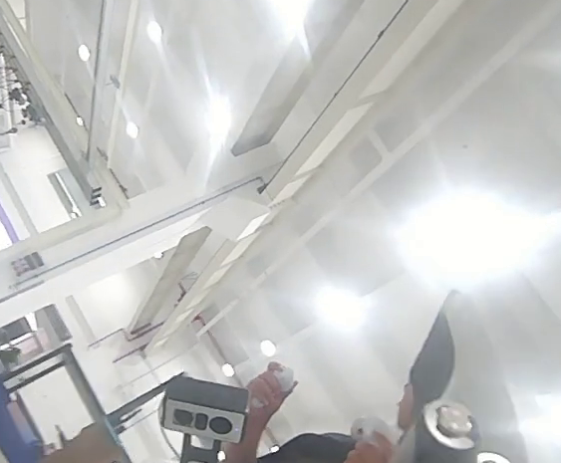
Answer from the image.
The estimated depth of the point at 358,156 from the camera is 606.2 cm.
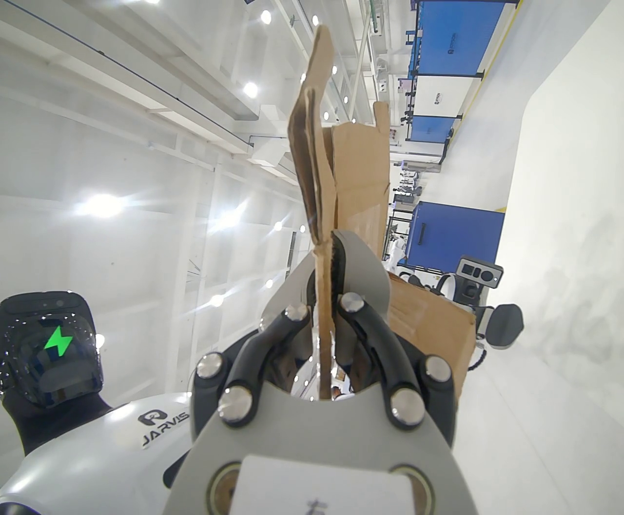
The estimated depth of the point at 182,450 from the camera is 27.5 cm.
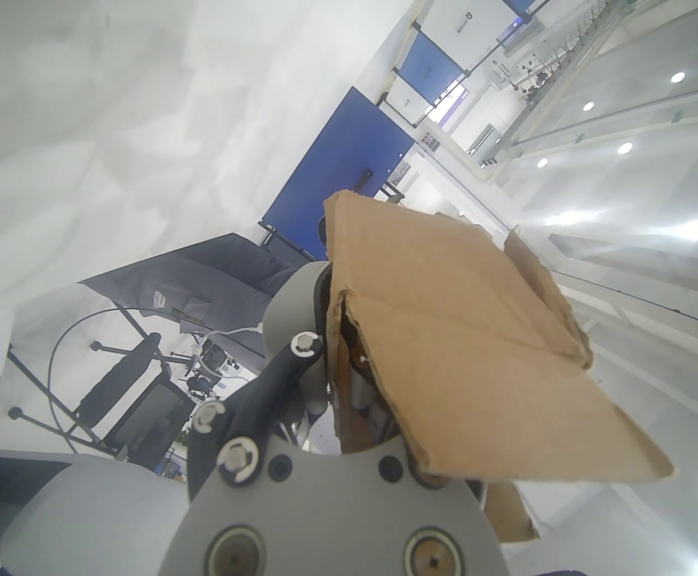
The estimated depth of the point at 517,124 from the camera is 545.2 cm.
